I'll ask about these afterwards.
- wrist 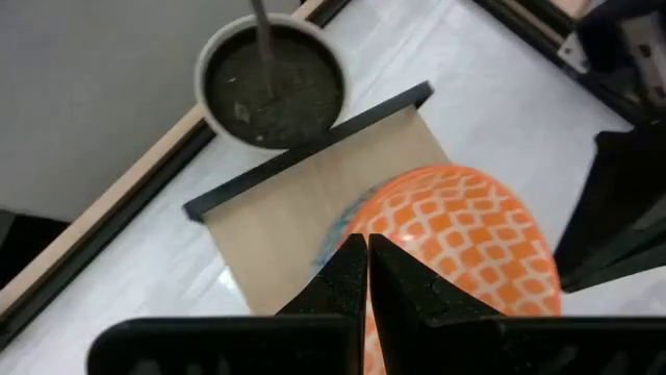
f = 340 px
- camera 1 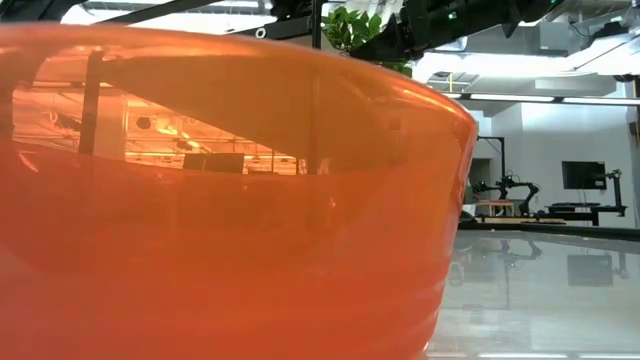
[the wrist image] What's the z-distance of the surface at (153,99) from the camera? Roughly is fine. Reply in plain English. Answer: In camera coordinates, the surface at (153,99) has a depth of 119 centimeters.
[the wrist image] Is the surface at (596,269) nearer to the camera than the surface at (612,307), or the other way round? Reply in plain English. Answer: Comparing the surface at (612,307) and the surface at (596,269), the smaller distance from the camera belongs to the surface at (596,269).
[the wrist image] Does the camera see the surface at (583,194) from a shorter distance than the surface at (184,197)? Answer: Yes.
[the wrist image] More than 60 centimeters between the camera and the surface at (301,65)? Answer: No.
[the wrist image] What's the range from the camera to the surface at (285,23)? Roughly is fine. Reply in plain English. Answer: The estimated depth of the surface at (285,23) from the camera is 30 centimeters.
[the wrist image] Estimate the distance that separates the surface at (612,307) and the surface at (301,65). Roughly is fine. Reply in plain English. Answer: The distance of the surface at (612,307) from the surface at (301,65) is about 50 centimeters.
